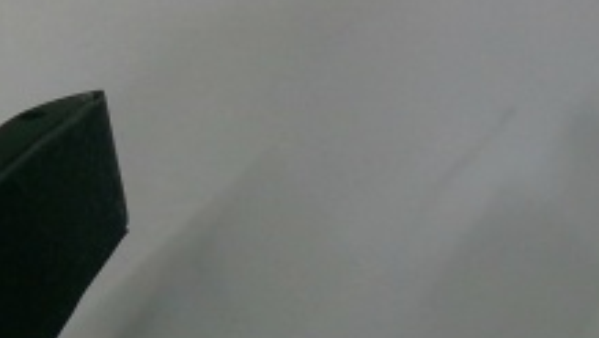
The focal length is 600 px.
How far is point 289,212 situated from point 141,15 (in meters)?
0.062

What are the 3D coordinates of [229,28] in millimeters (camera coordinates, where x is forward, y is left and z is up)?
(139, 16, 33)

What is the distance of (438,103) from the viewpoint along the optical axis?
12.6cm

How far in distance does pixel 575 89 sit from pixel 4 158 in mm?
108

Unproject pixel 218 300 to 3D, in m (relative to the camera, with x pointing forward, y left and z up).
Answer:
(0.115, 0.015, -0.024)

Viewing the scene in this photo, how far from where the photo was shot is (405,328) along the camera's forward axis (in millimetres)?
109

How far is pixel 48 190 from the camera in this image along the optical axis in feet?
0.258

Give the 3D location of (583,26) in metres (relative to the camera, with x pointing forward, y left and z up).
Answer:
(0.130, -0.066, 0.033)

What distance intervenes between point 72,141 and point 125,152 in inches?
1.86

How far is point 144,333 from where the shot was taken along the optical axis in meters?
0.115

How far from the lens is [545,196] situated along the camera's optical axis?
11.6 cm

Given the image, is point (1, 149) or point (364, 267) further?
point (364, 267)

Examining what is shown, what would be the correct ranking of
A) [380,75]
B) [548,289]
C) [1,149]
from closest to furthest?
1. [1,149]
2. [548,289]
3. [380,75]

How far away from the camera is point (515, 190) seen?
0.384 feet

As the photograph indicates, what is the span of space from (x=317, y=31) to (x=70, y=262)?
77 mm

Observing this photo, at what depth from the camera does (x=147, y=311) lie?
11.6 centimetres

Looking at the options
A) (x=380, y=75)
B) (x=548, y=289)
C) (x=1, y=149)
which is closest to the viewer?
(x=1, y=149)

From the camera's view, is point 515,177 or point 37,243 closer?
point 37,243

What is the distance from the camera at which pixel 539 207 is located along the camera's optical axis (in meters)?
0.115

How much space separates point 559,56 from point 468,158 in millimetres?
34

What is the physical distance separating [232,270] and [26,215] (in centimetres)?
4.8

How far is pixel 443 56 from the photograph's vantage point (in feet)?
0.428

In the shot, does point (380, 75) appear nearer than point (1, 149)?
No
